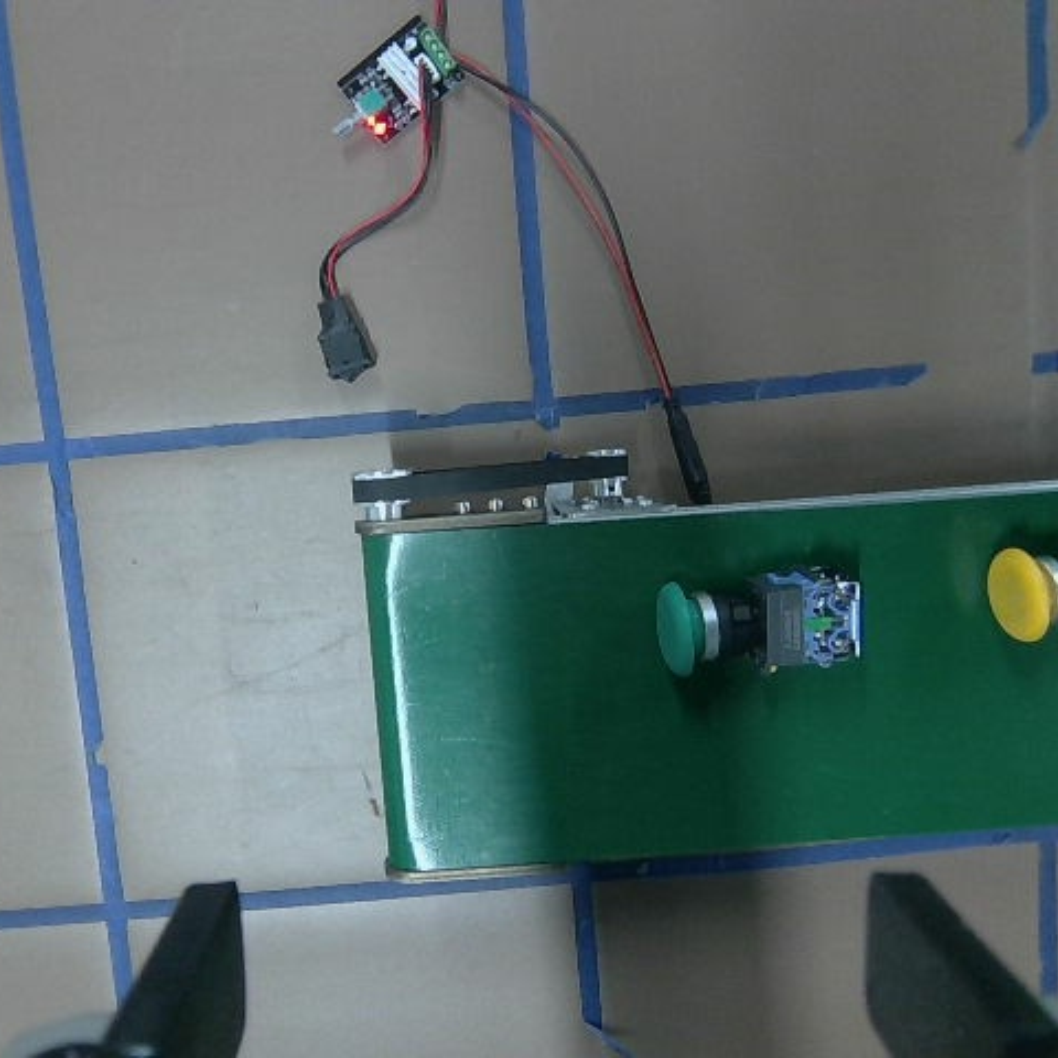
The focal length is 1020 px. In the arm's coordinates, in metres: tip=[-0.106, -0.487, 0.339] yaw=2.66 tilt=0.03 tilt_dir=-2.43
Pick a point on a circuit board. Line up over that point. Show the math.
Circuit board: at (380, 87)
Where the gripper would land: (493, 615)
Error right in the image ≈ -0.047 m
Error up in the image ≈ 0.238 m
Image right, in the arm's axes = (cos(yaw), sin(yaw)) = (cos(2.66), sin(2.66)) = (-0.886, 0.463)
Image up, in the arm's axes = (-sin(yaw), cos(yaw)) = (-0.463, -0.886)
Move = error right × image right + error up × image up = -0.047 × (-0.886, 0.463) + 0.238 × (-0.463, -0.886) = (-0.069, -0.233) m
Goal = tip + move = (-0.106, -0.487) + (-0.069, -0.233) = (-0.175, -0.720) m
Length of the move = √((-0.069)² + (-0.233)²) = 0.243 m
Lined up before moving (within 0.02 m)? 0.243 ≥ 0.02, so no
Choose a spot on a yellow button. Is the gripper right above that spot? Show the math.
Yellow button: at (1021, 589)
Where the gripper would land: (493, 615)
Error right in the image ≈ 0.215 m
Error up in the image ≈ 0.010 m
Image right, in the arm's axes = (cos(yaw), sin(yaw)) = (cos(2.66), sin(2.66)) = (-0.886, 0.463)
Image up, in the arm's axes = (-sin(yaw), cos(yaw)) = (-0.463, -0.886)
Move = error right × image right + error up × image up = 0.215 × (-0.886, 0.463) + 0.010 × (-0.463, -0.886) = (-0.195, 0.091) m
Goal = tip + move = (-0.106, -0.487) + (-0.195, 0.091) = (-0.301, -0.396) m
Length of the move = √((-0.195)² + 0.091²) = 0.215 m
Lined up (within 0.02 m)? 0.215 ≥ 0.02, so no
